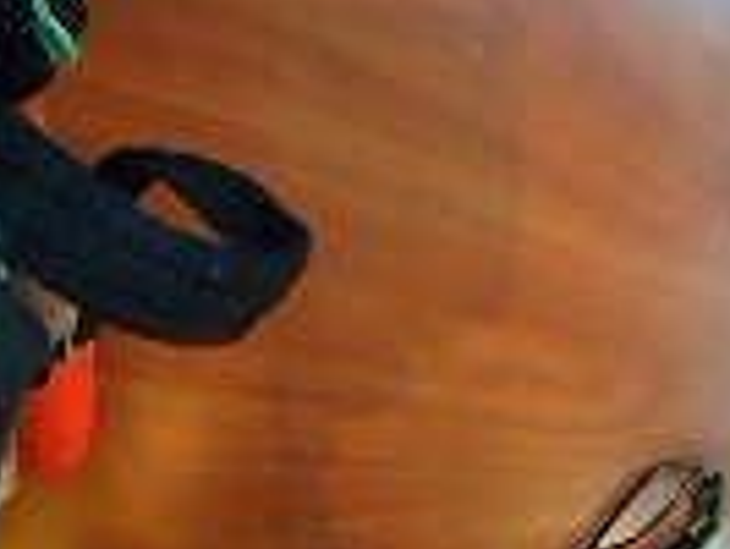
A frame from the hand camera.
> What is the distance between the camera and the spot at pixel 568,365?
0.154 m
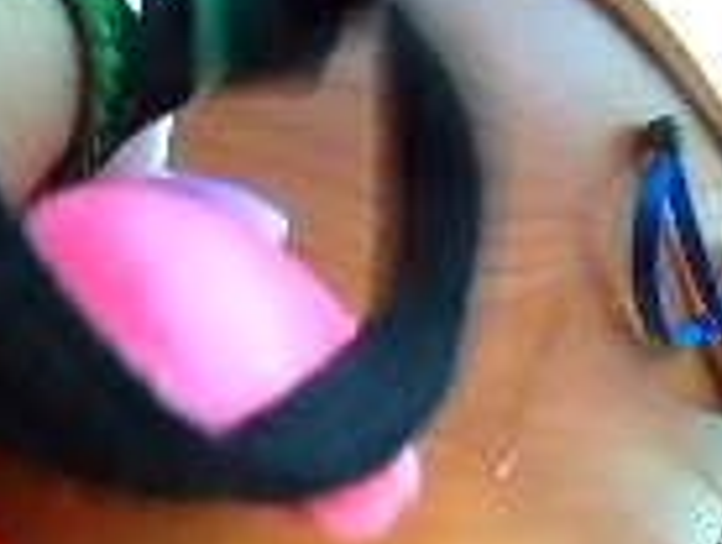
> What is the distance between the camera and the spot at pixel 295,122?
0.111 m
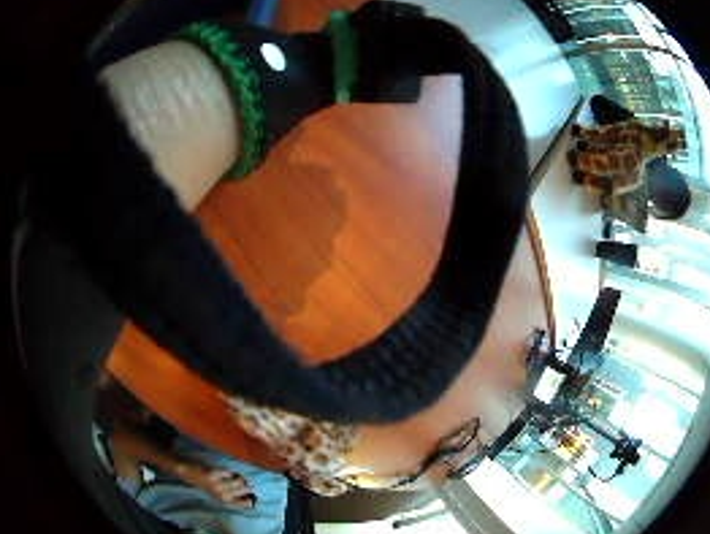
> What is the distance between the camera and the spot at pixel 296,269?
0.190 m
